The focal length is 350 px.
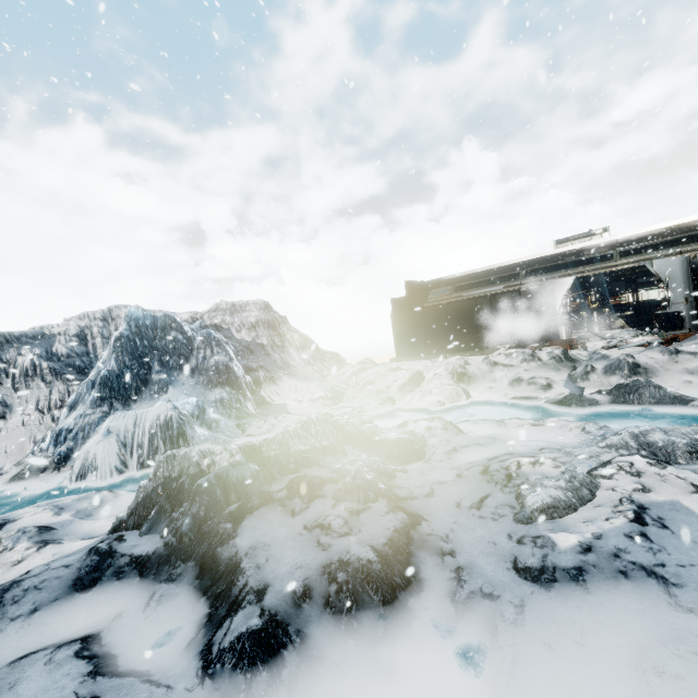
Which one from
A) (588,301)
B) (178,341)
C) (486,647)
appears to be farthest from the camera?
(588,301)

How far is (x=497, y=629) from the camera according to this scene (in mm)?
2840

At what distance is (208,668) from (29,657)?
1750 millimetres

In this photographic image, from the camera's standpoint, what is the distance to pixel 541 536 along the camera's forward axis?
11.9 feet

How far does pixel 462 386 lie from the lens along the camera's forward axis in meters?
12.5

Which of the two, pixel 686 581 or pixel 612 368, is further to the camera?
pixel 612 368

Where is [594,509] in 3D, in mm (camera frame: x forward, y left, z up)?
(3982, -2806, -1836)

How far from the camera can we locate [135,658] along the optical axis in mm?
3049

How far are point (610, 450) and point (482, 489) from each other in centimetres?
201

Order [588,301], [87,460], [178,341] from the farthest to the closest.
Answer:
[588,301], [178,341], [87,460]

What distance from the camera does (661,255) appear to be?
13086 mm

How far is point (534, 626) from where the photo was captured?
9.25 feet

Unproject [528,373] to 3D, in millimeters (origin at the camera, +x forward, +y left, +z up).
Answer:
(11758, -6044, -827)

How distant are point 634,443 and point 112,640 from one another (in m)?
6.78

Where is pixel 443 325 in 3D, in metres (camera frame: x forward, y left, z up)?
(18.69, -5.05, 1.26)

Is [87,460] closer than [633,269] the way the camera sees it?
Yes

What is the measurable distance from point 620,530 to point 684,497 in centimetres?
112

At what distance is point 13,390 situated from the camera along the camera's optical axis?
12844 mm

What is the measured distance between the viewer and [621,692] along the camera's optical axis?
91.7 inches

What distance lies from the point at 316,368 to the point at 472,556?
15.4 meters

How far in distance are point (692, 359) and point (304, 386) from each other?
41.9 ft

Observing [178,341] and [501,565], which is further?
[178,341]

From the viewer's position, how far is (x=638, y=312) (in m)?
19.8
